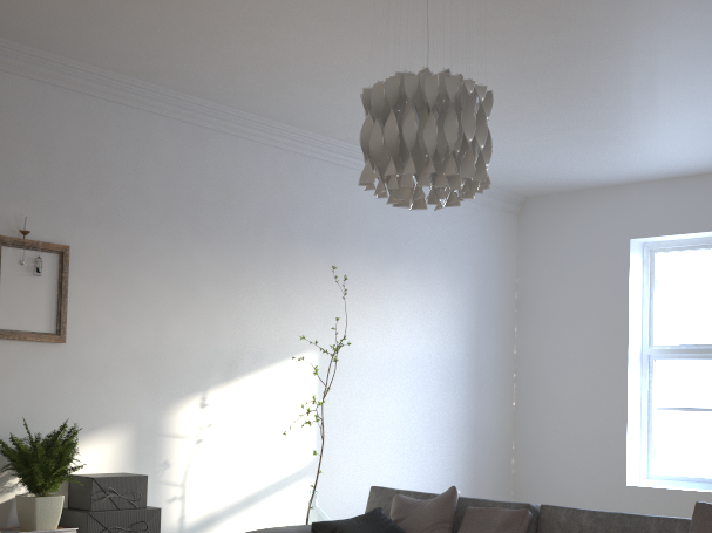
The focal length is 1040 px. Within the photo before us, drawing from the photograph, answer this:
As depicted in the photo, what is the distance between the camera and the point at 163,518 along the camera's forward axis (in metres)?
5.30

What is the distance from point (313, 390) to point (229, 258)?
999mm

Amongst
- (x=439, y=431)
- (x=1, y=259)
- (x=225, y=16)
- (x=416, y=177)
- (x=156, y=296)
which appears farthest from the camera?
(x=439, y=431)

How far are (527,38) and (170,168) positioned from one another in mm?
2004

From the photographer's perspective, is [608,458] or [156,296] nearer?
[156,296]

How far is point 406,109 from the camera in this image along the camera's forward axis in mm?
2721

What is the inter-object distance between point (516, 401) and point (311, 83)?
3.44 metres

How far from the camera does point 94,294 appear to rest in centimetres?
510

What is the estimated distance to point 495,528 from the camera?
4.89 m

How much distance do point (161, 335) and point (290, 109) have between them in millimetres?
1422

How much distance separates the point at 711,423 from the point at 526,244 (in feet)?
6.18

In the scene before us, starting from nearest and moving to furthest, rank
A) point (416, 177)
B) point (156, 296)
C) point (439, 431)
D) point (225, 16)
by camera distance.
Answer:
point (416, 177), point (225, 16), point (156, 296), point (439, 431)

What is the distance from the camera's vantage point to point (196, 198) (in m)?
5.63

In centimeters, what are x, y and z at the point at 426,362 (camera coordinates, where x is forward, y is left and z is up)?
(702, -48, -65)

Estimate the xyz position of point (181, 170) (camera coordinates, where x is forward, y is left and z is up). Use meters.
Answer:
(5.57, 0.93, 0.51)

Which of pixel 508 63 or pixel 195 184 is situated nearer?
pixel 508 63

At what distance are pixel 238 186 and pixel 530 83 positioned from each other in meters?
1.71

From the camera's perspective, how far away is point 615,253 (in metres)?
7.37

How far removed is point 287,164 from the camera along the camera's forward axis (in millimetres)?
6170

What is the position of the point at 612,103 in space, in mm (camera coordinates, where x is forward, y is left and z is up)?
(5486, -1329, 838)

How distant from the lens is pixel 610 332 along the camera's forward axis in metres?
7.31

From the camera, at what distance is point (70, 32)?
15.3 feet

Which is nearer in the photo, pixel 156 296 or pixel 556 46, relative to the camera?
pixel 556 46
